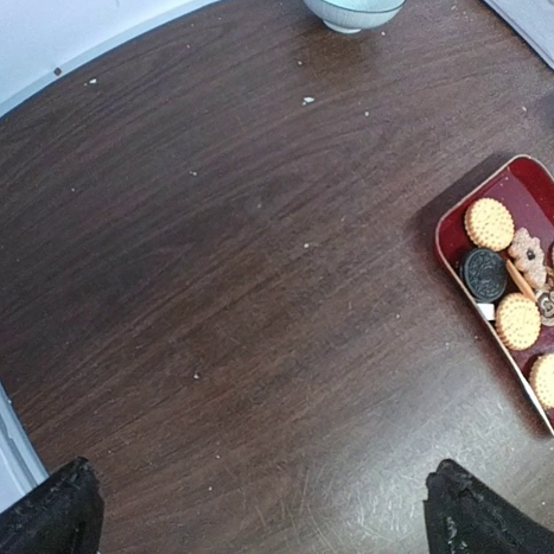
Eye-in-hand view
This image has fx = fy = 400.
Between saying the flower-shaped cookie is on the photo's right and saying it is on the photo's left, which is the mistake, the first or the second? The second
Is there more horizontal room between the tray at pixel (x=522, y=185) and the left edge of the photo than between it and the right edge? Yes
